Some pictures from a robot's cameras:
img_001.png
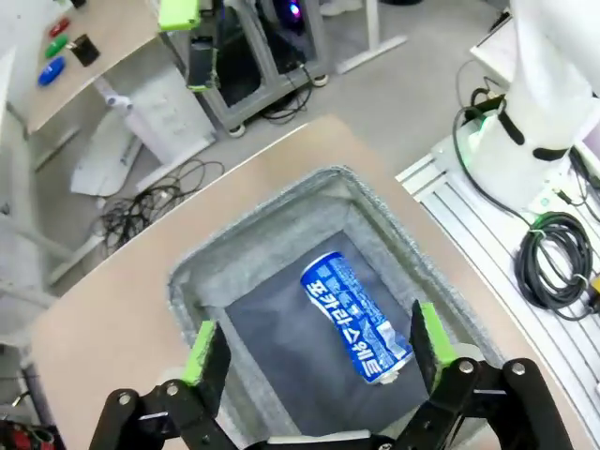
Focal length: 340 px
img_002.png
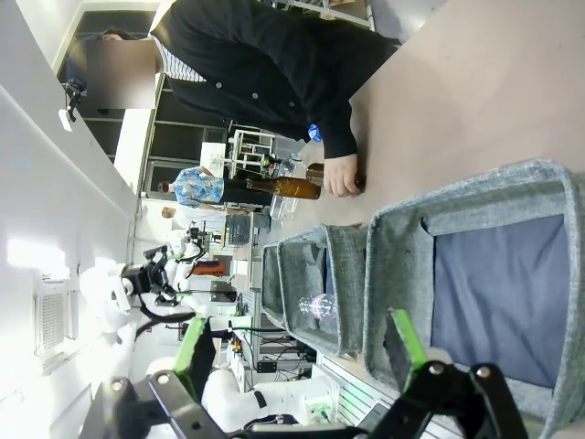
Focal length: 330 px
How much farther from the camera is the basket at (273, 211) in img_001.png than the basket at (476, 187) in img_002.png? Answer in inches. 3.3 inches
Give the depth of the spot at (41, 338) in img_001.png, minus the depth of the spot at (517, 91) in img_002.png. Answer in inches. 4.9 inches
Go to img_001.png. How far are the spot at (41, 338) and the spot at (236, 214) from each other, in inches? 15.0 inches
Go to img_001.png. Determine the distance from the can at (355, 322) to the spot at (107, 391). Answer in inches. 13.2 inches
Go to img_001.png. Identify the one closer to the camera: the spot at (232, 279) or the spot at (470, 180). the spot at (232, 279)
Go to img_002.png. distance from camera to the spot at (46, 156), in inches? 92.8 inches
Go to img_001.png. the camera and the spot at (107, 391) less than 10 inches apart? no
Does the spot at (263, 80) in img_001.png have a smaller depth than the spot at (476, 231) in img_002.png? no
